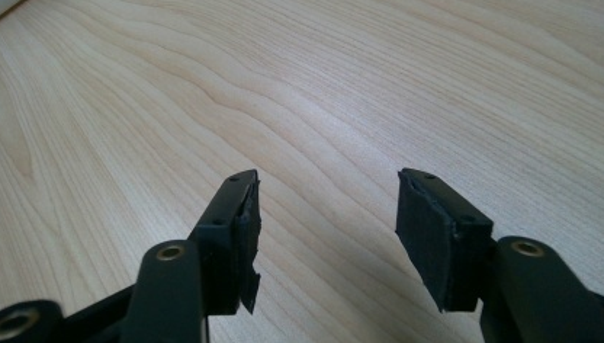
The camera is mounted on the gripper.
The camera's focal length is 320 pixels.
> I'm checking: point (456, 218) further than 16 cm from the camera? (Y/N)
N
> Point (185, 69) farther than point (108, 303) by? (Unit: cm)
My estimate is 13.5 cm.
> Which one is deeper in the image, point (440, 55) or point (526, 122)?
That would be point (440, 55).
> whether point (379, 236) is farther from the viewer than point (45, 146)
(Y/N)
N
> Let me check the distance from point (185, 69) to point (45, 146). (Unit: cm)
They're about 9.9 cm apart.
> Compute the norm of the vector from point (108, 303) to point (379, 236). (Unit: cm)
Best guess: 9.6 cm.
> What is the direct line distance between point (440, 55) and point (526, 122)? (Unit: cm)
roughly 5.2 cm
